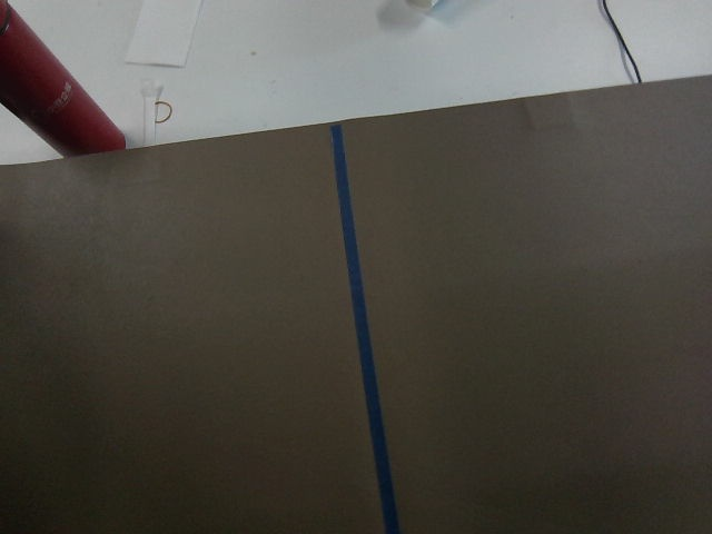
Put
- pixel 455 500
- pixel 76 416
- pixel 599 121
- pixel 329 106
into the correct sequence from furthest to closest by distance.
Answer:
pixel 329 106
pixel 599 121
pixel 76 416
pixel 455 500

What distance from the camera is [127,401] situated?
393mm

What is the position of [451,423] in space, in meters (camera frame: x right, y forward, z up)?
(0.069, 0.380, -0.113)

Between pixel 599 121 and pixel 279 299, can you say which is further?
pixel 599 121

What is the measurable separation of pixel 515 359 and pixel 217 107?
1.373 ft

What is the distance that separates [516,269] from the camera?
0.414 meters

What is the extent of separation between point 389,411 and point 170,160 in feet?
0.931

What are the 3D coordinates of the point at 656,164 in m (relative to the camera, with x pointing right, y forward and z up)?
(0.255, 0.439, 0.090)

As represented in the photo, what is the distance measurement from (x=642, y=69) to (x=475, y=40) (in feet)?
0.627

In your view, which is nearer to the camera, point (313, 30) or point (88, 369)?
point (88, 369)

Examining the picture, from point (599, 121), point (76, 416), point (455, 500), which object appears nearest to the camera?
point (455, 500)

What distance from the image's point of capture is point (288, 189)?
442 mm

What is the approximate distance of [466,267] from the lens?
41.6 cm

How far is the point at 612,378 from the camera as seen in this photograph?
38.6 centimetres

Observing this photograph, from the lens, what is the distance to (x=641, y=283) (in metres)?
0.407

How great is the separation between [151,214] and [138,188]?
0.028 meters

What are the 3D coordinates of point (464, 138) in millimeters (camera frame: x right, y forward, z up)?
(94, 452, 115)

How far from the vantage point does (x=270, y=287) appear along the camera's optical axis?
41.6 cm

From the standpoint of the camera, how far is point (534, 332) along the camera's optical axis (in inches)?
15.70

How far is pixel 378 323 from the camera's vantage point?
405mm

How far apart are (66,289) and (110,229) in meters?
0.060

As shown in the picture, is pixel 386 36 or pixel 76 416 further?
pixel 386 36

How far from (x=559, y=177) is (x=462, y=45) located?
0.244 metres
